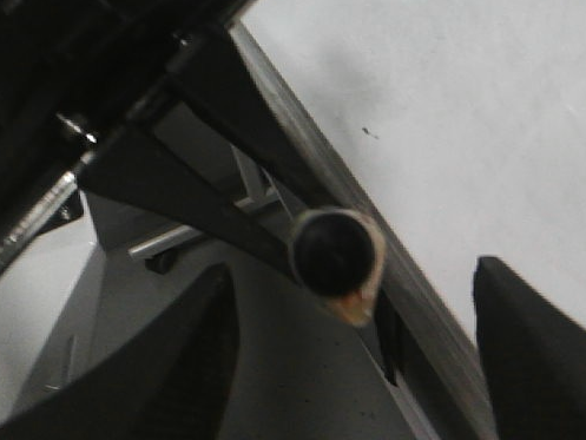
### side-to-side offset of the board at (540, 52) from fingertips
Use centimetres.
8.0 centimetres right

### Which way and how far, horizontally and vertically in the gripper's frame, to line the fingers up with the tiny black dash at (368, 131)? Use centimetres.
0.8 centimetres right; 2.8 centimetres down

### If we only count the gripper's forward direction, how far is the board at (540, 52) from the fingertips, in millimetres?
147 millimetres

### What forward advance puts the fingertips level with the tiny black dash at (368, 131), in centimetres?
18.5 centimetres

